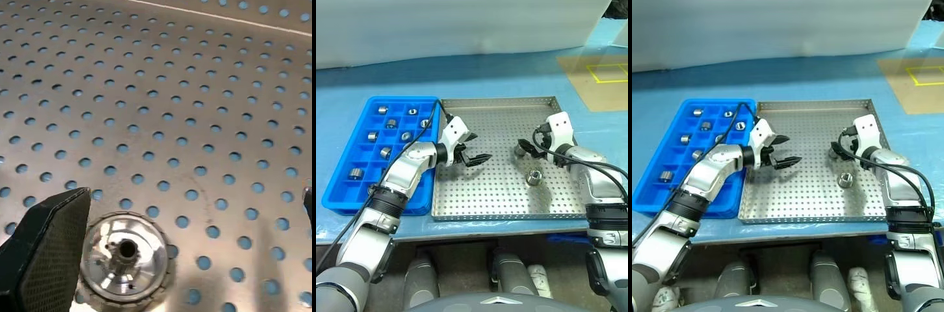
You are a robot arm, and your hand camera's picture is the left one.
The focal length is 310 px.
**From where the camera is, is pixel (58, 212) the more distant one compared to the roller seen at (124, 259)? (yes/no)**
No

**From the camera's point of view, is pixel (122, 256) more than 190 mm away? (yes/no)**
No

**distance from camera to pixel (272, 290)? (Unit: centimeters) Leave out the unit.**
13.3

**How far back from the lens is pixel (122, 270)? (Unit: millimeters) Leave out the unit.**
119

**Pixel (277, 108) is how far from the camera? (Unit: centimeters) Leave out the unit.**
19.5

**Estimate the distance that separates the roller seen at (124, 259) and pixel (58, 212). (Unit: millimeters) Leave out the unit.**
48

